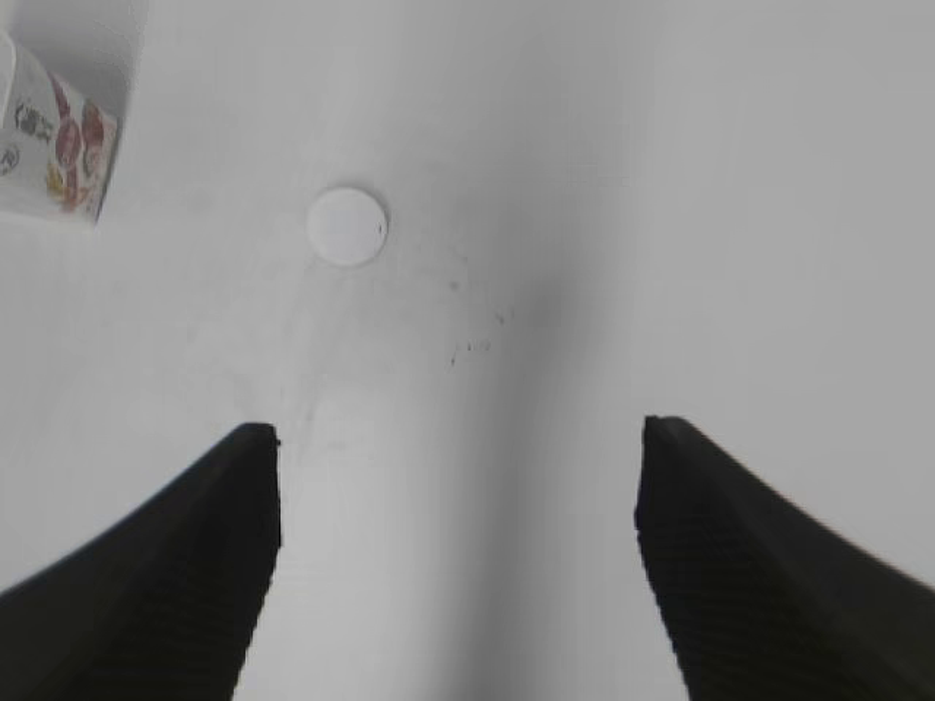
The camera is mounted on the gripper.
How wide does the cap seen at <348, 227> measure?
Something like 4.1 cm.
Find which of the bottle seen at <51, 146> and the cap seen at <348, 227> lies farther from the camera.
The cap is the more distant one.
